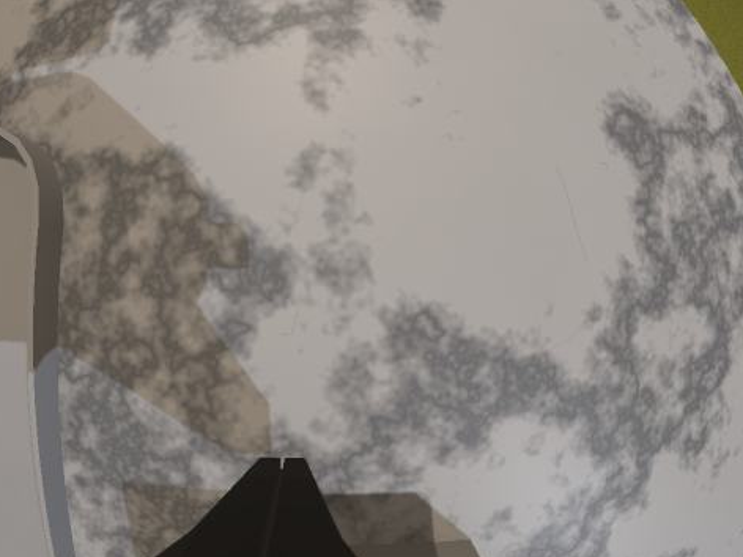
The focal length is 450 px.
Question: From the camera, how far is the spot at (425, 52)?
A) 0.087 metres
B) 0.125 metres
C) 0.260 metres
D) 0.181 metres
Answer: B

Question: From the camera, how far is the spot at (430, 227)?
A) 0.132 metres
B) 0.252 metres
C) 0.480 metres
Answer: A

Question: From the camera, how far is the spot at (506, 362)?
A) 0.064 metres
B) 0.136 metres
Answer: B

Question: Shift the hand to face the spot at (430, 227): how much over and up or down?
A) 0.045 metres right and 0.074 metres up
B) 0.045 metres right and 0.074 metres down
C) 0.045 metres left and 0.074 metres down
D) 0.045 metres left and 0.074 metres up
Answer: A

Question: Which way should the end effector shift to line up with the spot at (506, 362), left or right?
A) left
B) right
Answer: B

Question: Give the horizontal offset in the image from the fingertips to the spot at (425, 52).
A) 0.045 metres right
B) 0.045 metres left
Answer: A

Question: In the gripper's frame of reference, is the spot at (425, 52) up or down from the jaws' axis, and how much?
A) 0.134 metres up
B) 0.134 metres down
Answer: A

